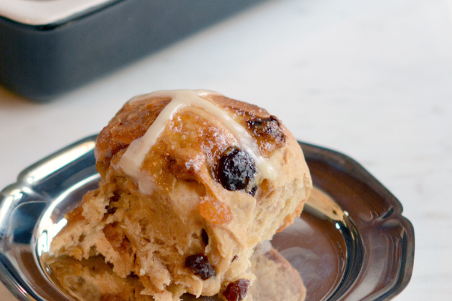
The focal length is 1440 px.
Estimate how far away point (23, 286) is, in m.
0.45
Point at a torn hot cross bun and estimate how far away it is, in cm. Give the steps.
Position in the image: (189, 193)
Edges: (54, 253), (292, 136)
Span in pixels = sqrt((292 - 54)^2 + (253 - 136)^2) = 265 px
Actual span ≈ 8.6 cm
Depth = focal length * actual span / span in pixels = 1440 * 8.6 / 265 = 46.7 cm
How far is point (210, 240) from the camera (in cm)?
45.5
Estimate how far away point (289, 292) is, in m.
0.47
